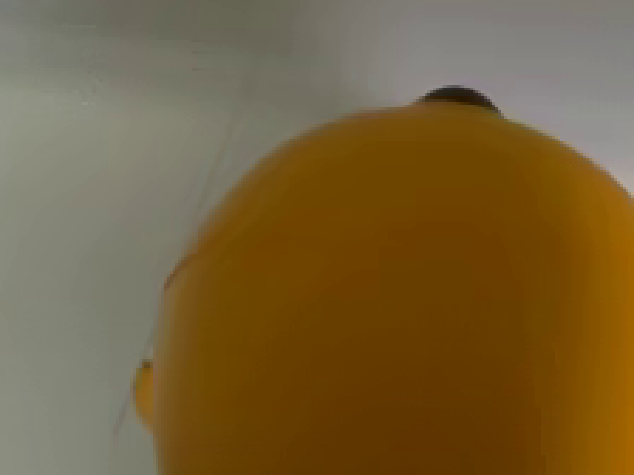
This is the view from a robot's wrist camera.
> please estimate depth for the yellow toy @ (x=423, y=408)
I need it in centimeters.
8
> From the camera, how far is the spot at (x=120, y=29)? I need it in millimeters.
259
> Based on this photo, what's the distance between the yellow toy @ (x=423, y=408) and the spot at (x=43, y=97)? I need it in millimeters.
200
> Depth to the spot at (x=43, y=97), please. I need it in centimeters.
25
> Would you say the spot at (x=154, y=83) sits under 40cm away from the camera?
Yes
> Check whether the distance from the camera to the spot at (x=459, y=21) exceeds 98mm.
Yes
